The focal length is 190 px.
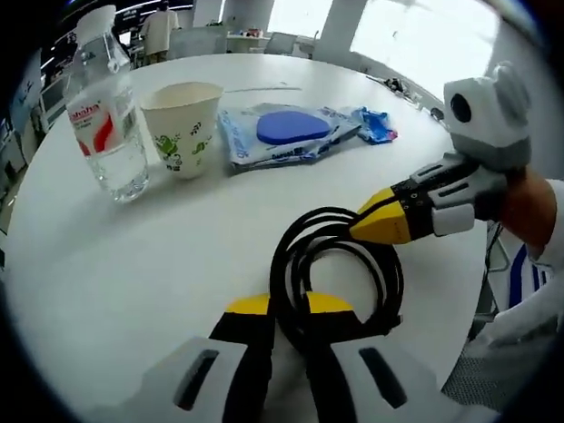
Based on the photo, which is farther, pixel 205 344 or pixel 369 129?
pixel 369 129

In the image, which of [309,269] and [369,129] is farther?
[369,129]

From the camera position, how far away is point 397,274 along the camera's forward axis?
0.459 feet

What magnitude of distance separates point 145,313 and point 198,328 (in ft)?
0.14

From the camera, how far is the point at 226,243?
0.470 feet

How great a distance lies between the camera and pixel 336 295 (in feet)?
0.44

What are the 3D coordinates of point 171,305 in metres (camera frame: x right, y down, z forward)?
(-0.078, 0.065, 0.105)

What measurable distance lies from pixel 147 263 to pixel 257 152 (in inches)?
6.09

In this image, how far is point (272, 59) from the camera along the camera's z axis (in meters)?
0.66

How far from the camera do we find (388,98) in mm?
686

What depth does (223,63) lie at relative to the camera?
493 millimetres

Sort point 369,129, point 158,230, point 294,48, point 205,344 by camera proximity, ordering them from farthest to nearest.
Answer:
point 294,48 > point 369,129 > point 158,230 > point 205,344

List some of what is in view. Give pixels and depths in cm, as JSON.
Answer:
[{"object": "white counter", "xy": [129, 266], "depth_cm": 11.1}]

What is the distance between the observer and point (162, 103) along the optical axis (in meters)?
0.13

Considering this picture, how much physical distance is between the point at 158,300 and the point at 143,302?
0.01 metres

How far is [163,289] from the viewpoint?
11.0cm

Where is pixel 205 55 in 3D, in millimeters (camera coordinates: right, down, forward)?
(-355, -700, 599)

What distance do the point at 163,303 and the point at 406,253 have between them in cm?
22.8
